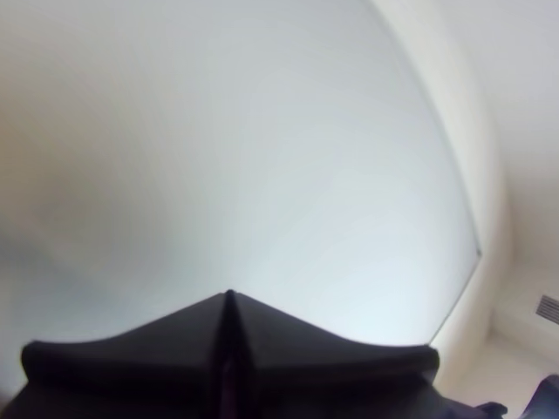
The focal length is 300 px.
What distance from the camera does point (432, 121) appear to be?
0.760 meters

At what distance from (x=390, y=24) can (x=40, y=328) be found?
1.050 meters

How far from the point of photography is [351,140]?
2.061 ft

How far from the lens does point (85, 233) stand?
16.17 inches

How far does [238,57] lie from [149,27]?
16.8 cm

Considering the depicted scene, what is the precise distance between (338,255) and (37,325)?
2.078 ft

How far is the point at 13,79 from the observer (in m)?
0.308

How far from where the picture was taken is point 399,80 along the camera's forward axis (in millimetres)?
681

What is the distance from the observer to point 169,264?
486 millimetres

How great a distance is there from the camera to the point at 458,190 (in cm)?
87.2

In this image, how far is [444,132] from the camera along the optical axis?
79.6 centimetres

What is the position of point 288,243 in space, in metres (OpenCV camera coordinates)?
(0.018, 0.066, 0.588)

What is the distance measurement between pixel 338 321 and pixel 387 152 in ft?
1.380

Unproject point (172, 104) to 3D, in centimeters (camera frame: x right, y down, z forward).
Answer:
(-17.0, -17.6, 44.9)

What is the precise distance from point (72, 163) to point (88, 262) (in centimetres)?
16.8

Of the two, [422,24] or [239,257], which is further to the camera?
[422,24]

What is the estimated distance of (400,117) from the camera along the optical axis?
694 millimetres

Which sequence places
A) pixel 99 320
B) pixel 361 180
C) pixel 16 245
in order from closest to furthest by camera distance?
pixel 16 245 < pixel 99 320 < pixel 361 180

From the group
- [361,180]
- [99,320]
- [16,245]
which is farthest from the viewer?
[361,180]

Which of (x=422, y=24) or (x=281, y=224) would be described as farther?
(x=422, y=24)

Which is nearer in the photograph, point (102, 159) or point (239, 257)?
point (102, 159)

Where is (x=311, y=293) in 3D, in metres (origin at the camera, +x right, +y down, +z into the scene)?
(0.074, 0.183, 0.640)

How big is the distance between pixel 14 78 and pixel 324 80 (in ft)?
1.908
